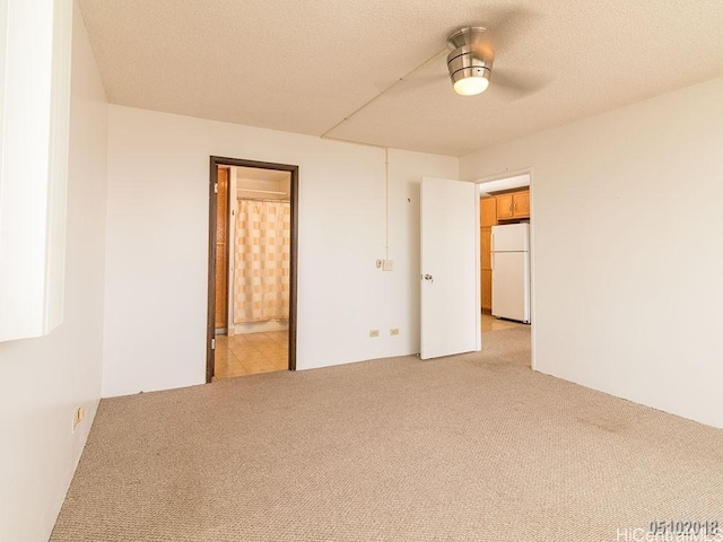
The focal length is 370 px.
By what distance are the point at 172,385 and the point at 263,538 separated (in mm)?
2095

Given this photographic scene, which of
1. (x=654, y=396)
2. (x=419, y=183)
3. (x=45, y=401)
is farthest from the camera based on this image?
(x=419, y=183)

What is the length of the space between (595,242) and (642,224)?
1.22 feet

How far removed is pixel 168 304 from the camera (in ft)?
10.5

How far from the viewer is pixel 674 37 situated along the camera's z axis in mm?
2074

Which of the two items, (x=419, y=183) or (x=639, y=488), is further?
(x=419, y=183)

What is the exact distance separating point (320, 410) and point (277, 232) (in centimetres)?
349

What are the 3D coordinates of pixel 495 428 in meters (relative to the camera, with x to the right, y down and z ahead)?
(0.89, 1.05, 2.49)

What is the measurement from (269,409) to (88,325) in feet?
4.30

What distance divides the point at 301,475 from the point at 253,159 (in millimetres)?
2738

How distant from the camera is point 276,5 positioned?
184 cm

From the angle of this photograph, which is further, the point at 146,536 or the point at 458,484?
the point at 458,484

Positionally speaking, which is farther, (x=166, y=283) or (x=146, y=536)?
(x=166, y=283)

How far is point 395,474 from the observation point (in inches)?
76.6

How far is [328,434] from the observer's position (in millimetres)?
2404

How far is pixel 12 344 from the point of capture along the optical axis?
3.76ft

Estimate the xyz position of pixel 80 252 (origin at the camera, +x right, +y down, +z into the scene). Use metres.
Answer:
(-1.53, -0.10, 2.04)

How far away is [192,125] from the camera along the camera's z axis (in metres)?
3.28

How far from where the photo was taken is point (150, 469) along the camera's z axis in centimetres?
198

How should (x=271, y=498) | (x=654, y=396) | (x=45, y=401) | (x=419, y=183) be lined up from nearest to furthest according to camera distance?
(x=45, y=401), (x=271, y=498), (x=654, y=396), (x=419, y=183)

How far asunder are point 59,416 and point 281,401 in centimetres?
152

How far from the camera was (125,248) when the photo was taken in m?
3.04

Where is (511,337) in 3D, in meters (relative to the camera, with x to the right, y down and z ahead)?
(2.11, 0.93, 5.29)
